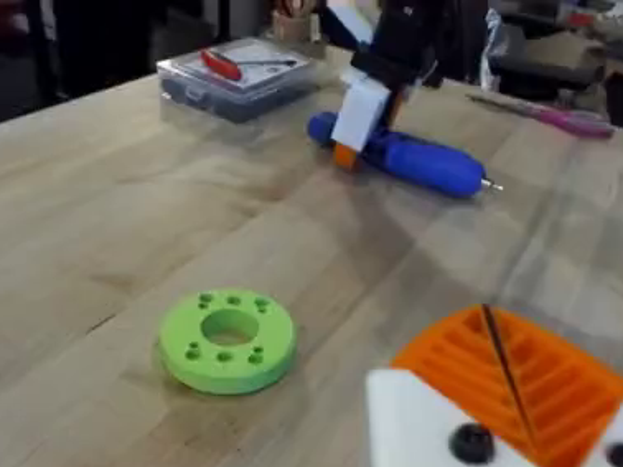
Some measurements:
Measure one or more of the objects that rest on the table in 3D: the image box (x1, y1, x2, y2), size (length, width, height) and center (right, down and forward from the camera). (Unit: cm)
- green round disc: [157, 289, 297, 394], [8.6, 8.3, 2.1], [-5.5, 7.4, 39.6] cm

